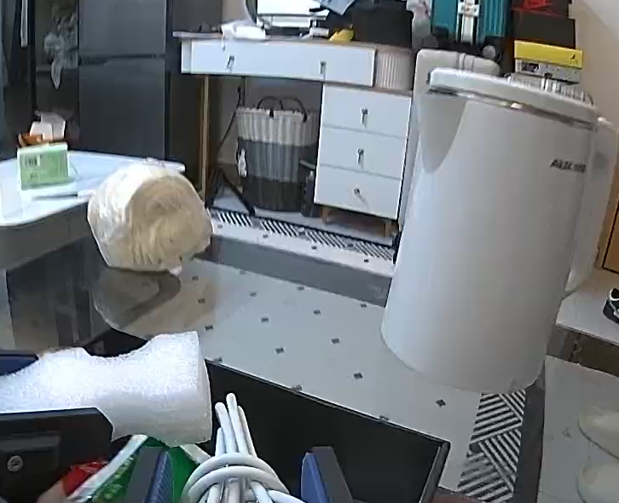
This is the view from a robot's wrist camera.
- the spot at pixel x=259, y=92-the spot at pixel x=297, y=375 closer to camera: the spot at pixel x=297, y=375
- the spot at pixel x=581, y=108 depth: 0.32 meters
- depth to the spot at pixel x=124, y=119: 2.26 meters
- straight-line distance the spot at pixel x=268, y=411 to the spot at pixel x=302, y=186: 2.01 meters
